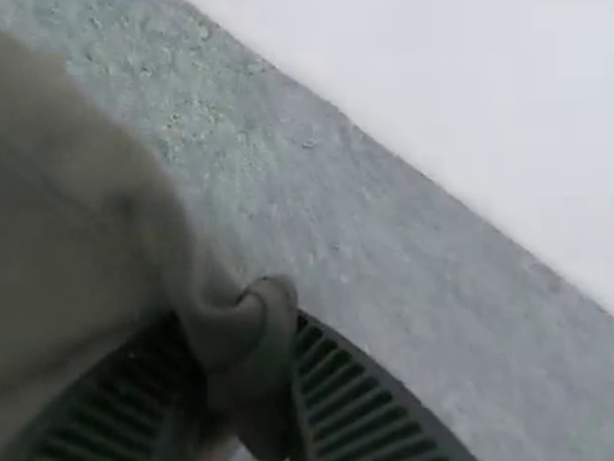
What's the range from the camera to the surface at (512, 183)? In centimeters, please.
44.4 cm, roughly.

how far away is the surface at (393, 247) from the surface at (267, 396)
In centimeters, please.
Roughly 30.7 cm in a straight line.

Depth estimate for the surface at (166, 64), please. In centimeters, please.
It's about 35.8 cm away.

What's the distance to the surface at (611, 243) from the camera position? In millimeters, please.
459 mm.

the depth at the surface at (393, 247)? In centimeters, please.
41.4 cm, roughly.

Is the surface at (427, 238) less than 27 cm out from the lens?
no

